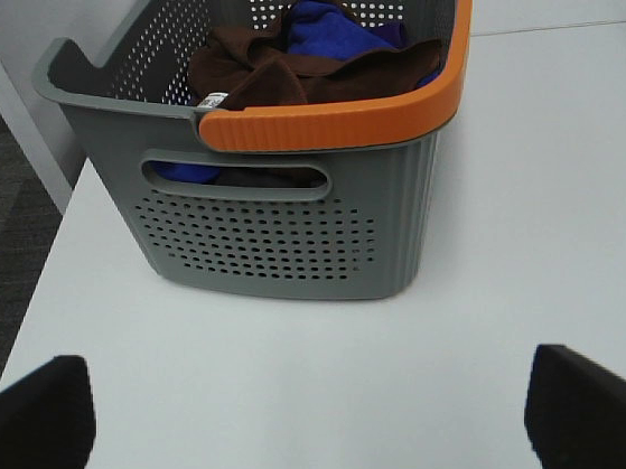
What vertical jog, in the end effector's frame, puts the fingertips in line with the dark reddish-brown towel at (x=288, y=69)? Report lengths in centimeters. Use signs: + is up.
+4.4
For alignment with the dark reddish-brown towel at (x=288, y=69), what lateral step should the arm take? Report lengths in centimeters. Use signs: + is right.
-1.0
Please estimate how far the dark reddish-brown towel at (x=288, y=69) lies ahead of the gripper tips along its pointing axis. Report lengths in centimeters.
39.0
